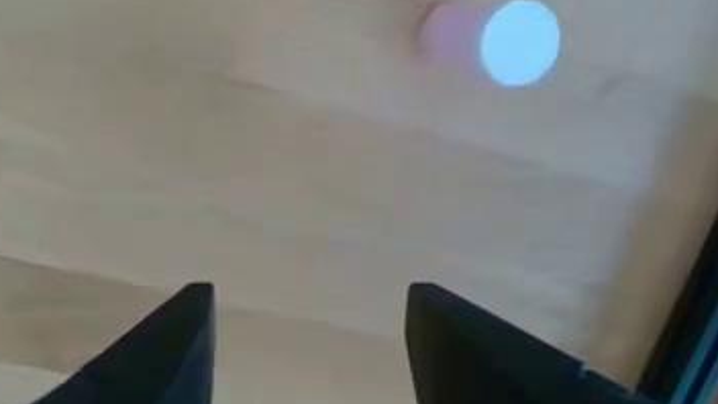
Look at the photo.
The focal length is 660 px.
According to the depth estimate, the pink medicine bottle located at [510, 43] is 22.1 centimetres from the camera.
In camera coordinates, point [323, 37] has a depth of 26.1 centimetres.
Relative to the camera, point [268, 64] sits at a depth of 25.8 centimetres.
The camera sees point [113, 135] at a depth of 25.0 centimetres.
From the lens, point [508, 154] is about 29.7 centimetres away.
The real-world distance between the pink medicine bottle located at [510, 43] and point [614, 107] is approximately 10.4 centimetres.
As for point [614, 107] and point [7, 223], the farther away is point [614, 107].
